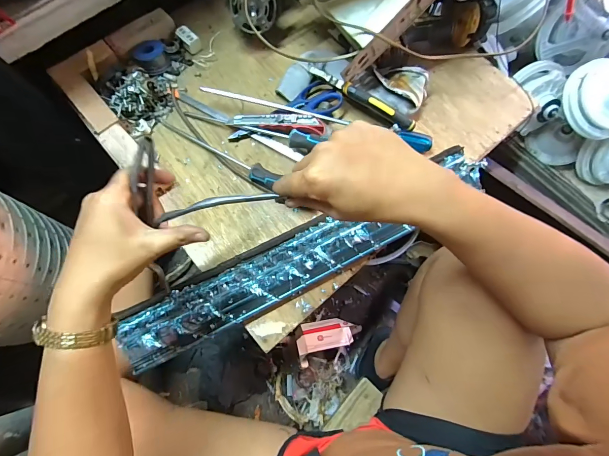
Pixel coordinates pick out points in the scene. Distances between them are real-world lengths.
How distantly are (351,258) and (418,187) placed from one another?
0.243 meters

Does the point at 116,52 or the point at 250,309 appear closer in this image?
the point at 250,309

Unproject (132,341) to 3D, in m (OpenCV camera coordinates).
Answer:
(-0.226, 0.149, 0.412)

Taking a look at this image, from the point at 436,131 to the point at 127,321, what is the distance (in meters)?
0.571

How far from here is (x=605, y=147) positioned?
0.636 m

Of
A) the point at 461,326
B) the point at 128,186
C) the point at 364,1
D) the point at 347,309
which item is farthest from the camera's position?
the point at 347,309

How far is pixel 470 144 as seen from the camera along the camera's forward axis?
0.551 metres

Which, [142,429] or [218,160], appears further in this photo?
[218,160]

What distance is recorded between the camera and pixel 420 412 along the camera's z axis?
1.344ft

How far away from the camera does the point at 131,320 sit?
16.42 inches

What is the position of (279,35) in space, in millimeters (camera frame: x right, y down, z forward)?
(-49, -376, 612)

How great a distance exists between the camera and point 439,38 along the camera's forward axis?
1.934ft

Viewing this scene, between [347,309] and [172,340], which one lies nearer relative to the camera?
[172,340]

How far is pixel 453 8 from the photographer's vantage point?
0.544 m

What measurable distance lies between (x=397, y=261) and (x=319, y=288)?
37.8 cm

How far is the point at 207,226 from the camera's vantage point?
0.497 meters

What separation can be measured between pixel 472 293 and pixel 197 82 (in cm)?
55.5

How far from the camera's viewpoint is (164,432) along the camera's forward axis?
0.446 metres

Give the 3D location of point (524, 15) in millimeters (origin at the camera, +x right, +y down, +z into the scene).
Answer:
(425, -411, 608)

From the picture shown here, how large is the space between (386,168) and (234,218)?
12.46 inches

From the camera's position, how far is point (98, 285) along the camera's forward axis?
259 millimetres

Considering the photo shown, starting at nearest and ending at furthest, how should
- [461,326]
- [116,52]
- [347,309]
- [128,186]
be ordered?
[128,186] → [461,326] → [116,52] → [347,309]

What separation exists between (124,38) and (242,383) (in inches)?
28.85
